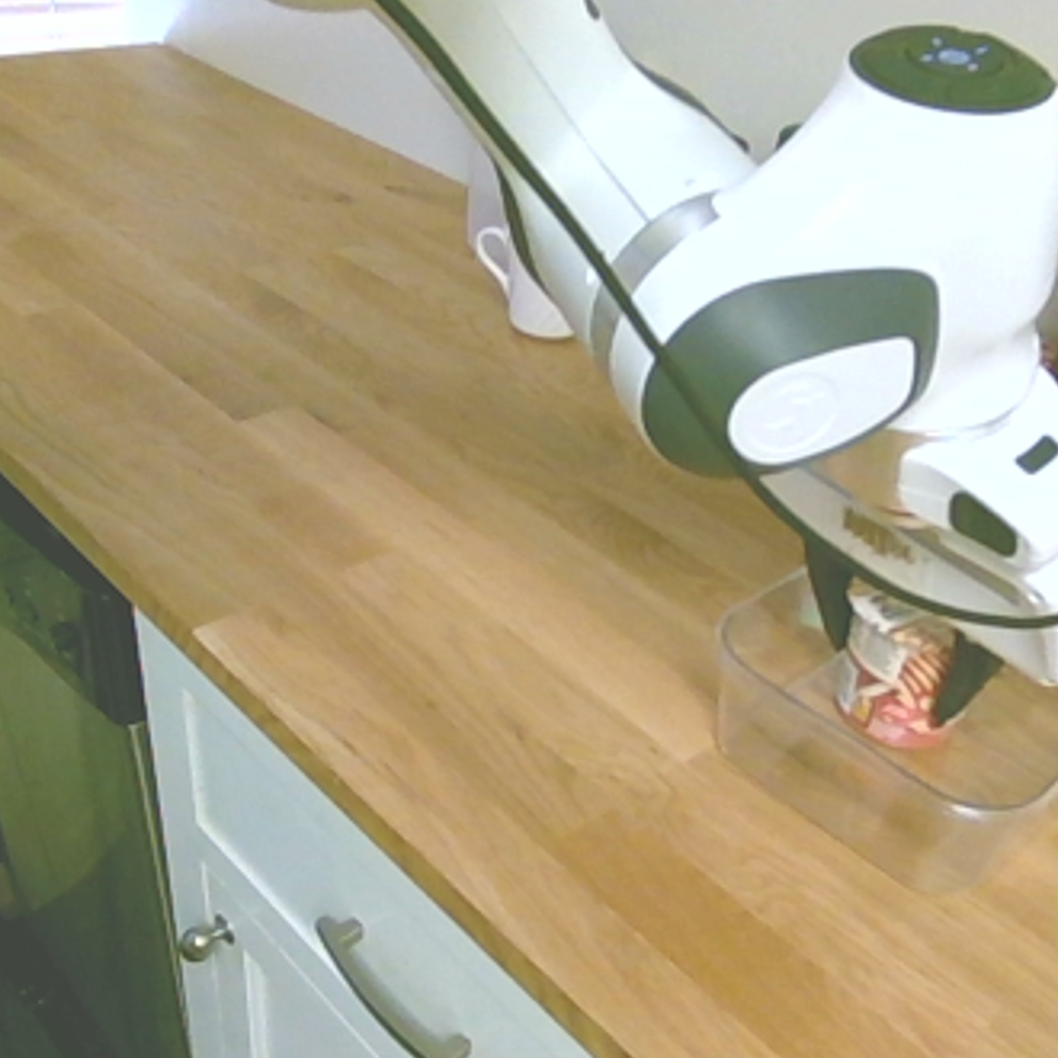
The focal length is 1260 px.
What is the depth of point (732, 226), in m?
0.42
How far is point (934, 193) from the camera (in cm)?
40.7
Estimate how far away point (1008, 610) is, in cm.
53.7
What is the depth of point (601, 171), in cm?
46.6
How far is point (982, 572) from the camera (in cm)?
54.0
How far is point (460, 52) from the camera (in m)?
0.42
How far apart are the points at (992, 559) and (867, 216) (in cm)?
16.5
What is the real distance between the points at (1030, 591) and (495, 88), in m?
0.29
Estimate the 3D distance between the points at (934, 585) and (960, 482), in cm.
8.9
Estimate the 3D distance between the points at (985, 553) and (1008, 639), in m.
0.06
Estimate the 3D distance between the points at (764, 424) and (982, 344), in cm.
9.3
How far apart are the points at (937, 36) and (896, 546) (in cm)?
22.6
